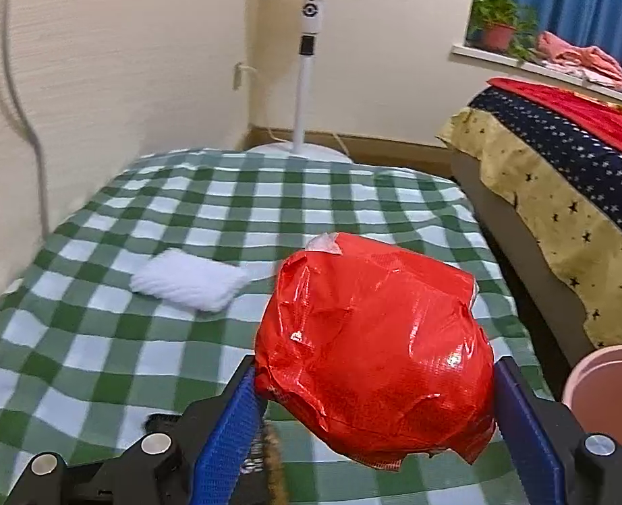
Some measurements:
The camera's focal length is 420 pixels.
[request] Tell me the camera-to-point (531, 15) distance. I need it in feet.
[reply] Approx. 5.0 feet
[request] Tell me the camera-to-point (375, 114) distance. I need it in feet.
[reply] Approx. 5.0 feet
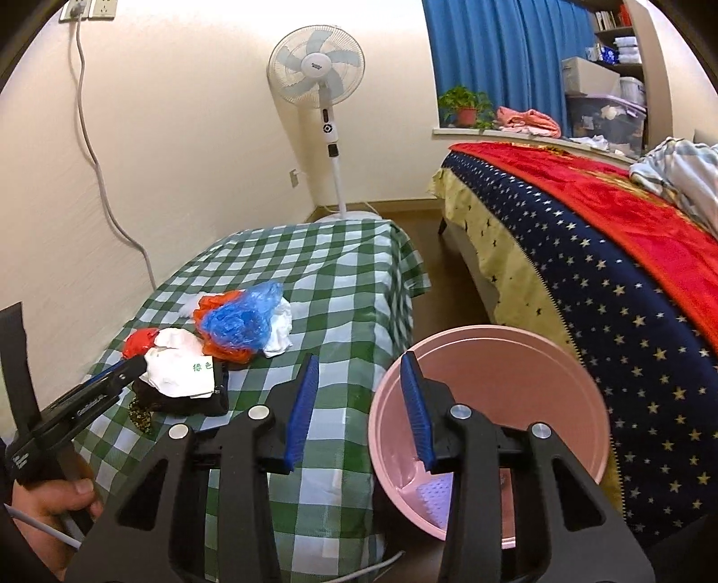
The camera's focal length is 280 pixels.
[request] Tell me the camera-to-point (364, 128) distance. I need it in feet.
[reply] Approx. 4.3 feet
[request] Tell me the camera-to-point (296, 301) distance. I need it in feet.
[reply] Approx. 1.2 feet
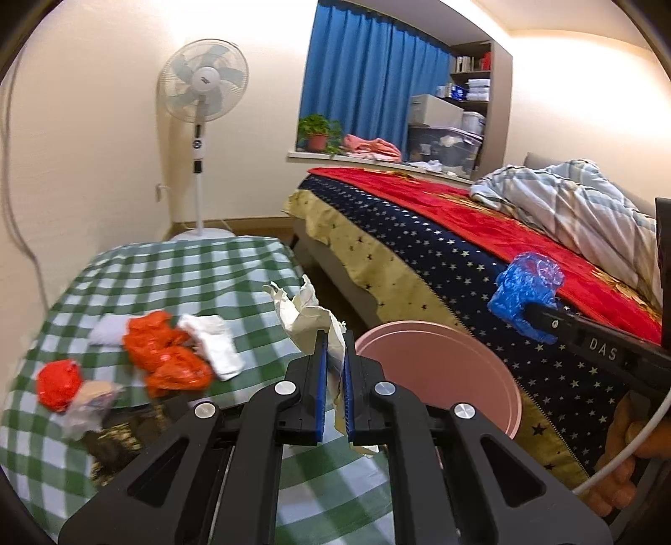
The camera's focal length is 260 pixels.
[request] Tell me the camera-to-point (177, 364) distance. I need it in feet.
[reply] Approx. 0.7 feet
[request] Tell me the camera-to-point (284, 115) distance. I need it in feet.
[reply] Approx. 4.3 feet
